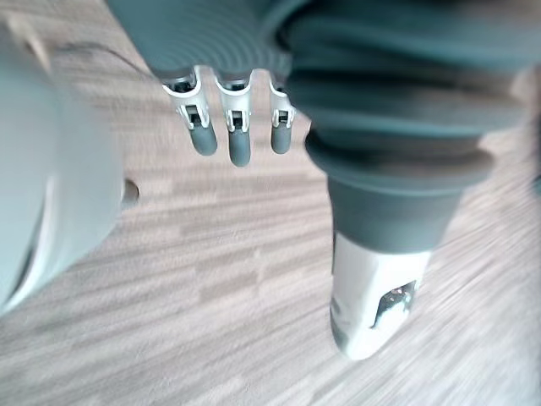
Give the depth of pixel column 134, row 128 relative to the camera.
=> 56.5cm.
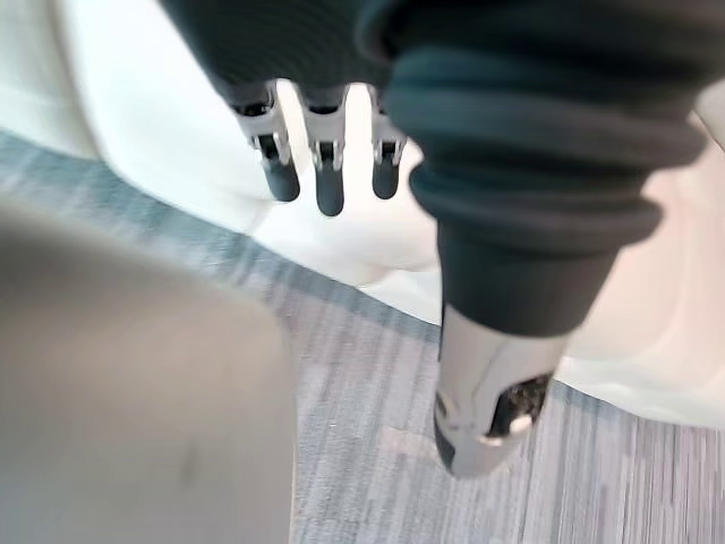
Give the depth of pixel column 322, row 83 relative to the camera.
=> 6.7cm.
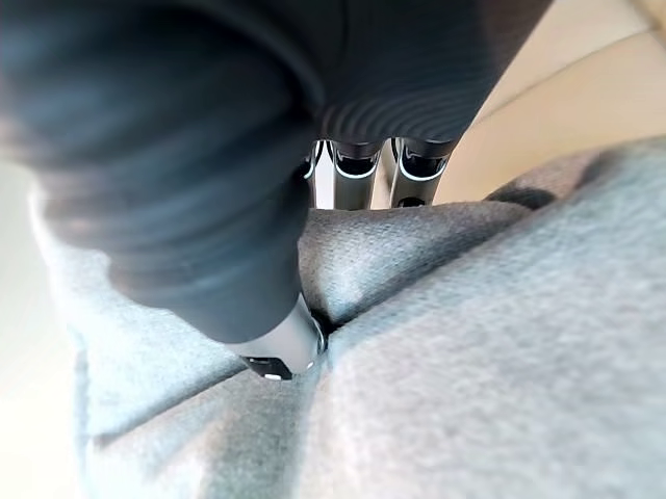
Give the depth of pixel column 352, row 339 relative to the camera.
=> 8.7cm.
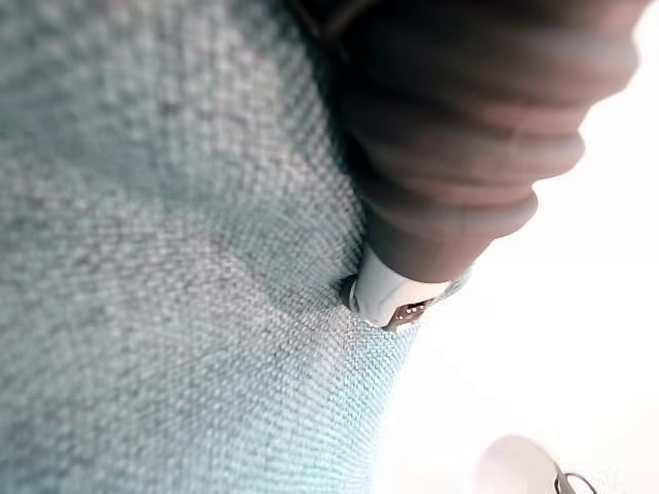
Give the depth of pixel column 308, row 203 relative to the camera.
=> 7.8cm.
